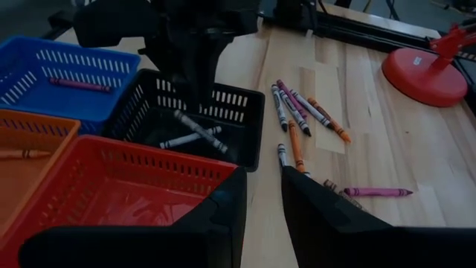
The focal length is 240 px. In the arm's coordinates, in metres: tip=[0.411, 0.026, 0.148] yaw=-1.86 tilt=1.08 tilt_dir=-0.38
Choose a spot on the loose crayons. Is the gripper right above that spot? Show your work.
Loose crayons: at (300, 111)
Where the gripper would land: (224, 261)
Error right in the picture ≈ 0.101 m
Error up in the picture ≈ 0.204 m
Picture right, in the arm's axes = (cos(yaw), sin(yaw)) = (cos(-1.86), sin(-1.86)) = (-0.285, -0.958)
Picture up, in the arm's axes = (-sin(yaw), cos(yaw)) = (0.958, -0.285)
Move = error right · picture right + error up · picture up = 0.101 · (-0.285, -0.958) + 0.204 · (0.958, -0.285) = (0.167, -0.155) m
Target = tip + move = (0.411, 0.026) + (0.167, -0.155) = (0.578, -0.129) m
Length of the move = √(0.167² + (-0.155)²) = 0.228 m
Lined up (within 0.02 m)? 0.228 ≥ 0.02, so no
